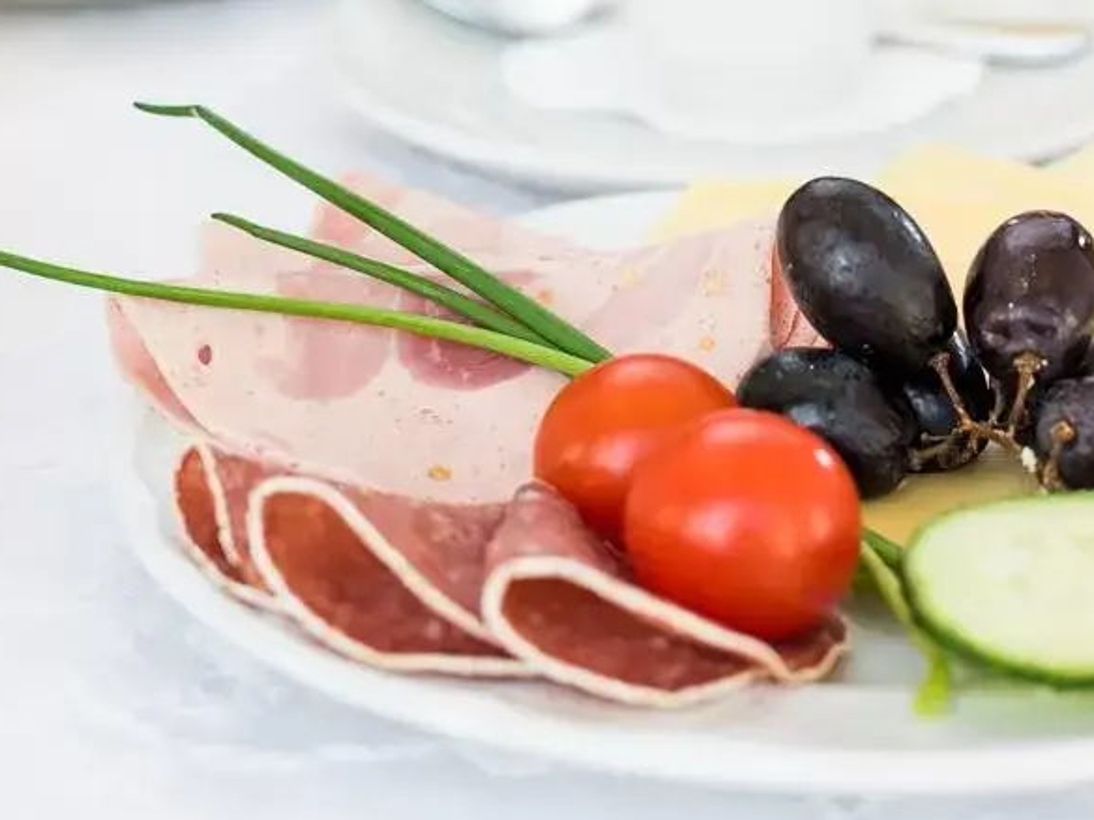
<question>Which of these two is further from the camera: the metal spoon at 576,2, the breakfast plate with cold cuts at 828,470?</question>
<answer>The metal spoon.</answer>
<question>Report the depth value at the slice of mortadella at 429,377.</question>
<answer>~64.7 cm.</answer>
